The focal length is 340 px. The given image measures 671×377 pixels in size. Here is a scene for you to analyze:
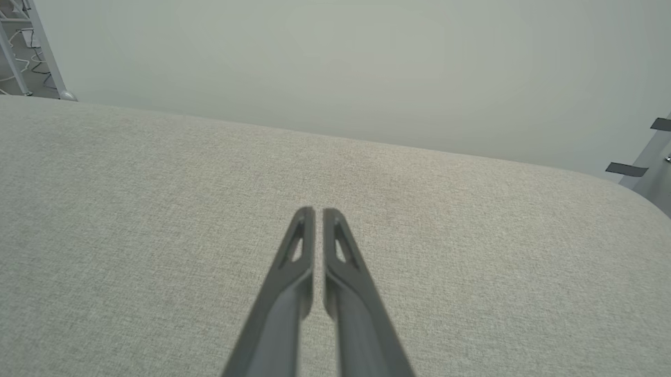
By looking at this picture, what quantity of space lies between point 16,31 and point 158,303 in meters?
2.504

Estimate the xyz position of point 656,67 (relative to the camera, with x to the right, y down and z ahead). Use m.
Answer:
(0.473, -0.179, 0.520)

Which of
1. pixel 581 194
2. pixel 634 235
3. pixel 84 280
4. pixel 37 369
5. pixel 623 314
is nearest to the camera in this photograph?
pixel 37 369

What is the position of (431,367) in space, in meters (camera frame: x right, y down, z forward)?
(0.060, 0.113, 0.220)

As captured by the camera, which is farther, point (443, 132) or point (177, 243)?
point (443, 132)

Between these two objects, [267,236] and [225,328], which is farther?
[267,236]

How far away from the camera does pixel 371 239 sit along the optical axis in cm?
30.0

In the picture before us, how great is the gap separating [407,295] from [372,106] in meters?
0.435

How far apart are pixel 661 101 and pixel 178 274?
0.721 m

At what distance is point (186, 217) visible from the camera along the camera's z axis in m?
0.290

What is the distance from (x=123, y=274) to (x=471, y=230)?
0.297 meters

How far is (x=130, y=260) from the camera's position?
25.0 centimetres

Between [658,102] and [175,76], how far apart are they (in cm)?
83.4

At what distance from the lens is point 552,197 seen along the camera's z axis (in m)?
0.396

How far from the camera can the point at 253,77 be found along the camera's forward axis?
0.631m

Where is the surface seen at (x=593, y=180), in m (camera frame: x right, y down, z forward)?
(0.328, -0.010, 0.456)

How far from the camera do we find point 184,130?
1.372ft

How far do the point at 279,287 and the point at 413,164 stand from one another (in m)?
0.363

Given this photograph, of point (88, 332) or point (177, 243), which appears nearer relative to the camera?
point (88, 332)

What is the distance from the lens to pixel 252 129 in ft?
1.481

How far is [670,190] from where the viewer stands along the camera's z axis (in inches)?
48.37

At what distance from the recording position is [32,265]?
23.5 centimetres

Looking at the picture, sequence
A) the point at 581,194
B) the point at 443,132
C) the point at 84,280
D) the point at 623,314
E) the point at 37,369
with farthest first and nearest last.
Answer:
1. the point at 443,132
2. the point at 581,194
3. the point at 623,314
4. the point at 84,280
5. the point at 37,369
